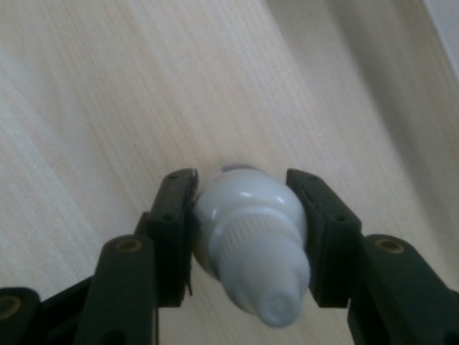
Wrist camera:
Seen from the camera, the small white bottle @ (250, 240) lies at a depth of 68 mm.
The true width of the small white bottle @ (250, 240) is 27 mm.
